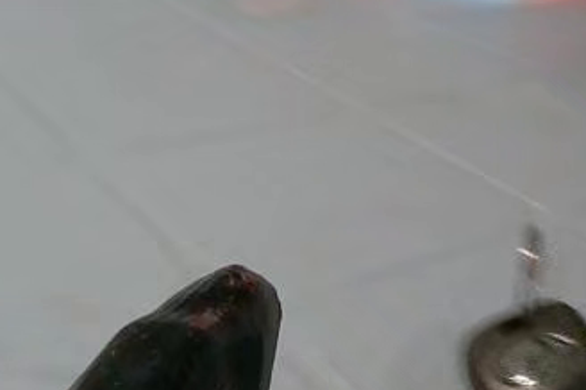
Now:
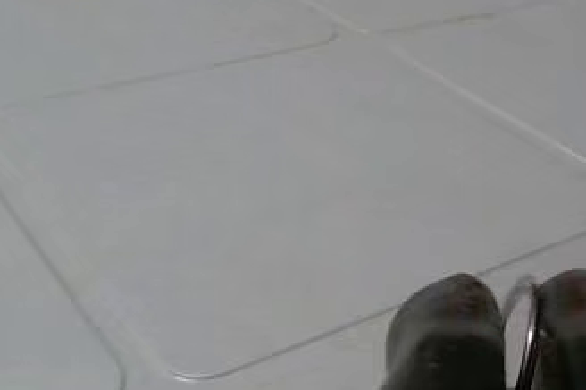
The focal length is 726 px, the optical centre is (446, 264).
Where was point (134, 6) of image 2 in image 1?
[193, 82]
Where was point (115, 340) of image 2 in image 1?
hidden
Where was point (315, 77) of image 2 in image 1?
[328, 134]
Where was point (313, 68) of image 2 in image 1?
[326, 128]
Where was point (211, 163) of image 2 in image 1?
[259, 187]
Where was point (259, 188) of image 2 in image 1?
[293, 203]
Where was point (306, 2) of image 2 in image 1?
[319, 82]
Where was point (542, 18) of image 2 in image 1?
[495, 97]
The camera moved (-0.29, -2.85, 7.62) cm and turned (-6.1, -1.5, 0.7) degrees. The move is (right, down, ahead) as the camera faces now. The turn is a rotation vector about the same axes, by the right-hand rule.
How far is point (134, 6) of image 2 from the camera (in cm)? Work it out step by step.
Same point in image 1: (193, 82)
Lens distortion: small
Without the rotation = (193, 82) rotated by (6.1, 1.5, -0.7) degrees = (203, 2)
Parallax in x = 203 - 134 = 69 px
Pixels from centre = 203 - 446 = -243 px
Depth = (focal length × move right - pixels from centre × move ahead) / parallax = (726 × (-0.29) - (-243) × 7.62) / 69 = (-210.54 - (-1851.66)) / 69 = 1641.12 / 69 = 23.8 cm
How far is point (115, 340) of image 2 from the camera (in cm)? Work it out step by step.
Same point in image 1: hidden, so can't triangulate
Estimated depth ≈ 12.8 cm
